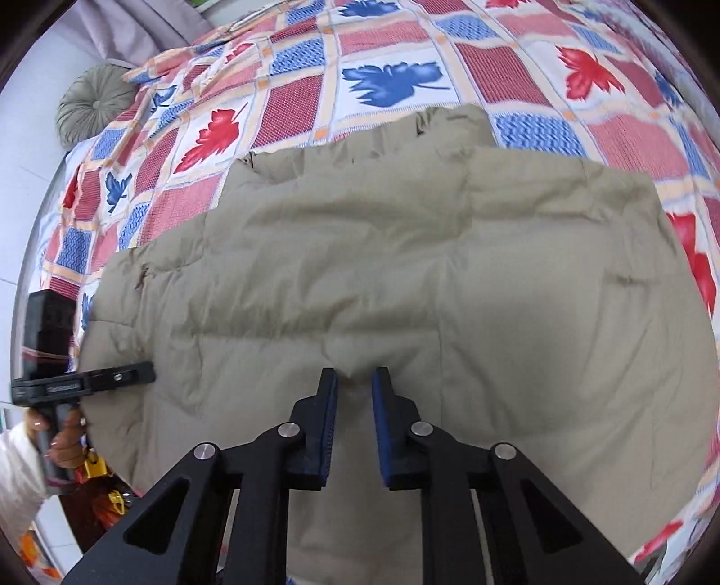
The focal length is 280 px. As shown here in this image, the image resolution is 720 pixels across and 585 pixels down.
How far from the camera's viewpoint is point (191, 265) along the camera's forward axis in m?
0.181

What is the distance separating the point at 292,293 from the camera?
0.140 m

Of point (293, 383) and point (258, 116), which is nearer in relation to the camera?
point (293, 383)

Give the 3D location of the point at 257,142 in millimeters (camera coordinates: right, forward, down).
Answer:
(-129, 309, -222)

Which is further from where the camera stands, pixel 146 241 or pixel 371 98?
pixel 146 241

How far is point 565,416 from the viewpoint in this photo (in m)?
0.089

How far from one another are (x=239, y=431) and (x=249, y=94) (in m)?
0.490

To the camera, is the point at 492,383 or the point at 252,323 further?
the point at 252,323

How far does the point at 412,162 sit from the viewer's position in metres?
0.138

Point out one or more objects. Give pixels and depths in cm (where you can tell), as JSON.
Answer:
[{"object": "padded beige jacket", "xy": [405, 269], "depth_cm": 13.4}, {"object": "round pleated green cushion", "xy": [92, 105]}]

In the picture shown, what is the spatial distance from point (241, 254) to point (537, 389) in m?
0.176

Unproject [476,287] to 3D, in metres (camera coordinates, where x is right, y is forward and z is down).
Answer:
(0.058, 0.119, -0.009)

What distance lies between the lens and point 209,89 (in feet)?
1.207

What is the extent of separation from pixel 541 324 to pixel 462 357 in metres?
0.041

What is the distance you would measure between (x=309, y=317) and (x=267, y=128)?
0.325m

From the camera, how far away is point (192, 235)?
0.623ft

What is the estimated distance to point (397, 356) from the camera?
126 mm

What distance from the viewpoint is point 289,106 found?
1.034ft
